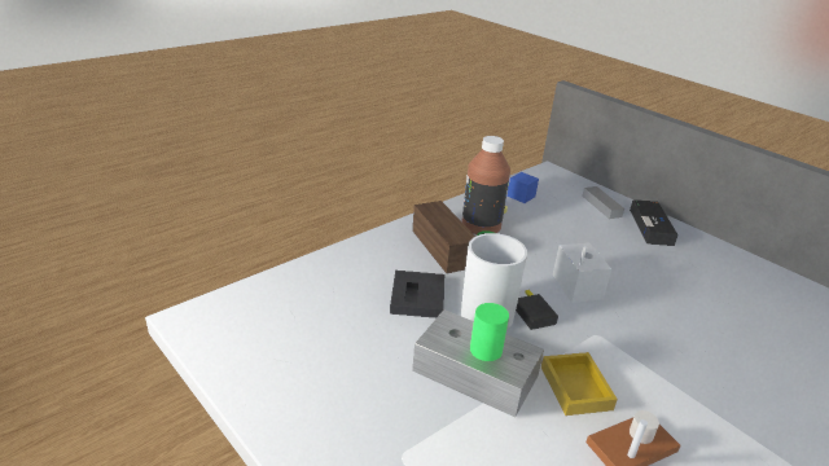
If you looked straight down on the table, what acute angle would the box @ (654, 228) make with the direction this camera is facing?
0°
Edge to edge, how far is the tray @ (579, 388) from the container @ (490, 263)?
6.9cm
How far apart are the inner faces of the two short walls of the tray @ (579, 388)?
6.3cm
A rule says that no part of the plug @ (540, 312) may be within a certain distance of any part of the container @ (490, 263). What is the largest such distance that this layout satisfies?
0.5cm
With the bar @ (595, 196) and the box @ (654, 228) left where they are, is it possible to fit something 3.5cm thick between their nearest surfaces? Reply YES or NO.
NO
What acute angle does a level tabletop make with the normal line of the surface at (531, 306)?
89°
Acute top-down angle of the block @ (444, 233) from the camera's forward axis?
26°
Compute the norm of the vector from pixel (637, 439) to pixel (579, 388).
10.3cm
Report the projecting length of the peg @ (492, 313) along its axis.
5.1cm
